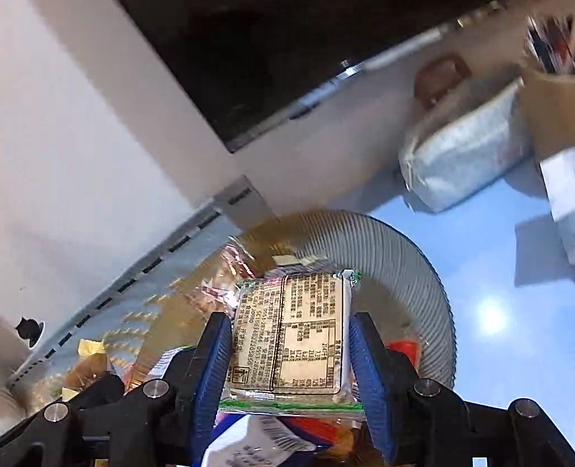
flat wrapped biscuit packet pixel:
(291, 336)
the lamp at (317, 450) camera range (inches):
No lamp visible
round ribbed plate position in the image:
(422, 280)
